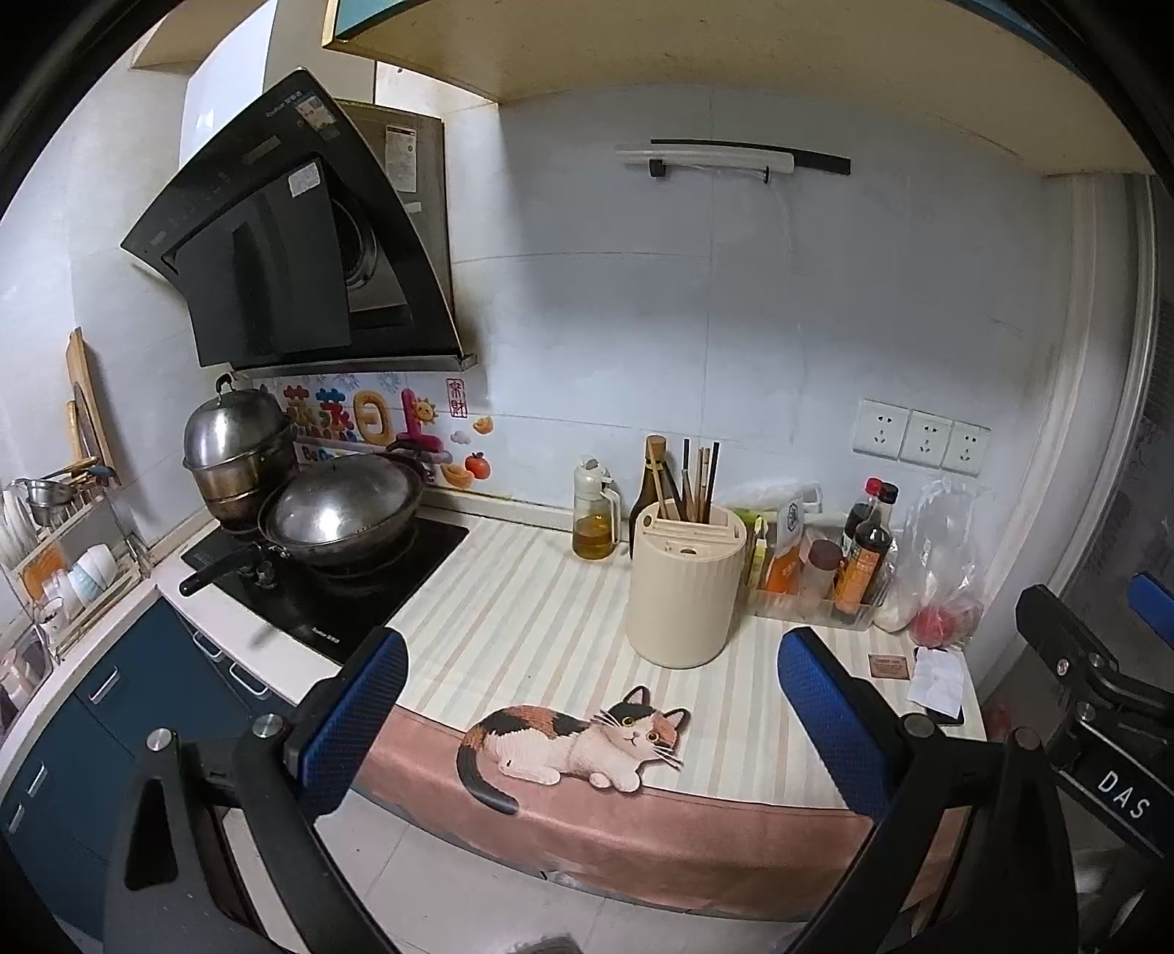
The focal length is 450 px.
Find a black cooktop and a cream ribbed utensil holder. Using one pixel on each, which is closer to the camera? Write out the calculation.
Black cooktop: at (328, 614), depth ≈ 68.3 cm
Cream ribbed utensil holder: at (687, 568), depth ≈ 52.2 cm
Compare the depths: 52.2 < 68.3
Answer: cream ribbed utensil holder
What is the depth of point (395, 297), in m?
0.674
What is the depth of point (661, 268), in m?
0.623
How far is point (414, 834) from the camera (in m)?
0.945
